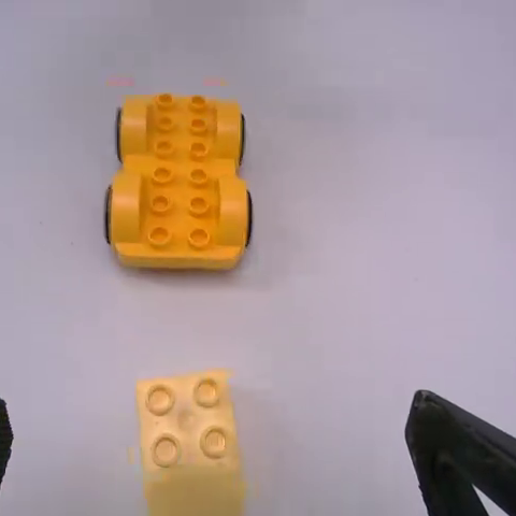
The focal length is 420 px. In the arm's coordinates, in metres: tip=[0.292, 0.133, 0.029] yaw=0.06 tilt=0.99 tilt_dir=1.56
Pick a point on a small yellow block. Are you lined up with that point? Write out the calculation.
Small yellow block: at (190, 431)
Where the gripper would land if lowered straight down: (194, 445)
Gap right in the picture ≈ -0.002 m
Gap up in the picture ≈ 0.004 m
Picture right, in the arm's axes = (cos(yaw), sin(yaw)) = (cos(0.06), sin(0.06)) = (0.998, 0.060)
Picture up, in the arm's axes = (-sin(yaw), cos(yaw)) = (-0.060, 0.998)
Move = gap right * picture right + gap up * picture up = -0.002 * (0.998, 0.060) + 0.004 * (-0.060, 0.998) = (-0.002, 0.004) m
Target = tip + move = (0.292, 0.133) + (-0.002, 0.004) = (0.290, 0.137) m
Length of the move = sqrt((-0.002)^2 + 0.004^2) = 0.004 m
Lined up (within 0.02 m)? 0.004 < 0.02, so yes
